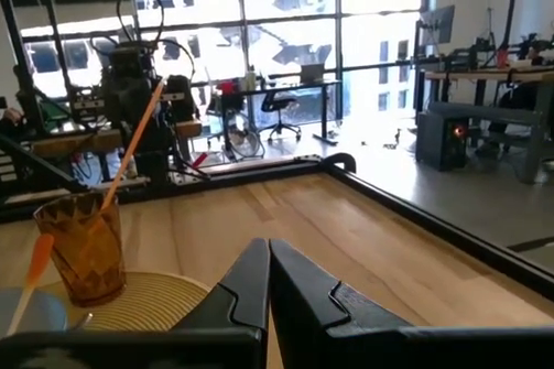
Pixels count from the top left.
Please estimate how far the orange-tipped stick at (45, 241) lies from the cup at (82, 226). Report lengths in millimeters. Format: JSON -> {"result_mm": 43}
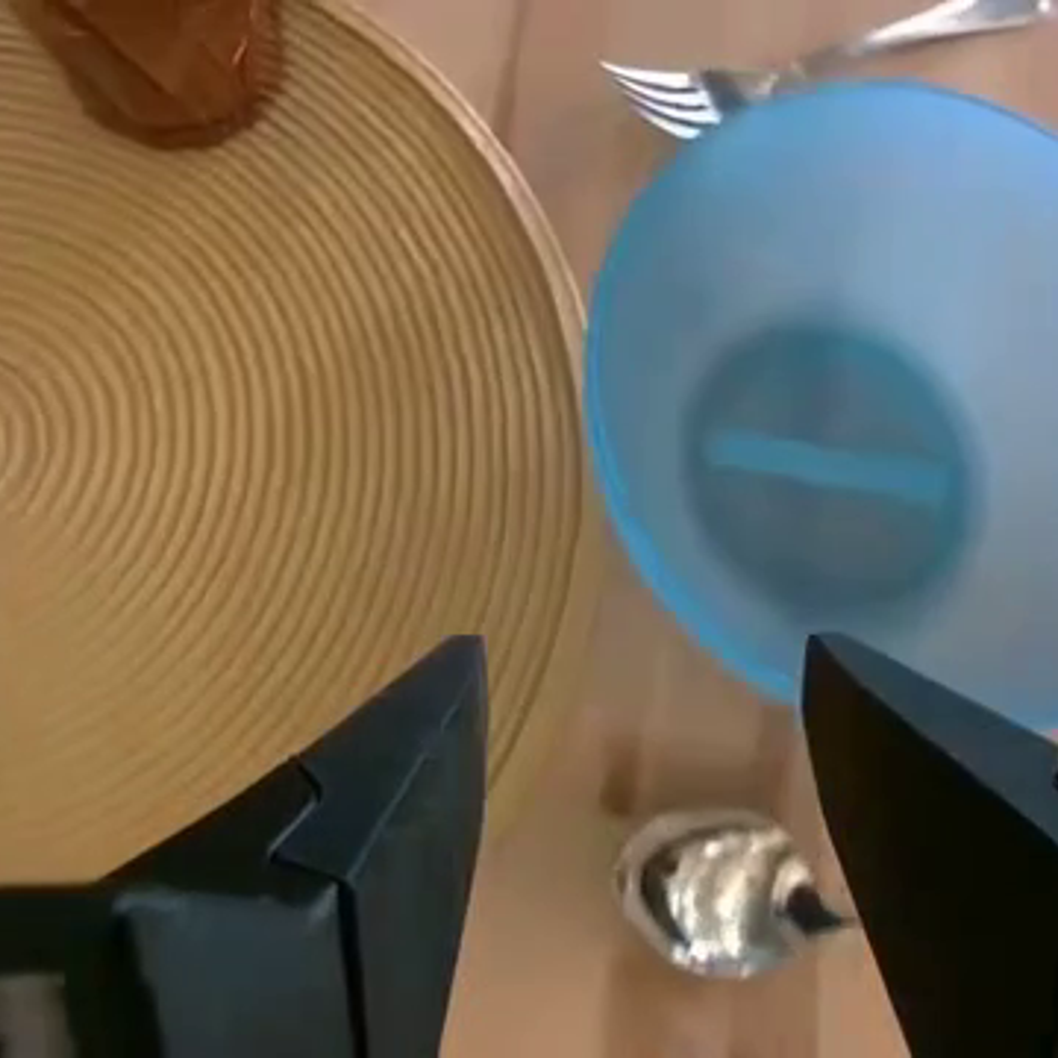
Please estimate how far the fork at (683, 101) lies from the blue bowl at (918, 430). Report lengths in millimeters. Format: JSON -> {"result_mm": 133}
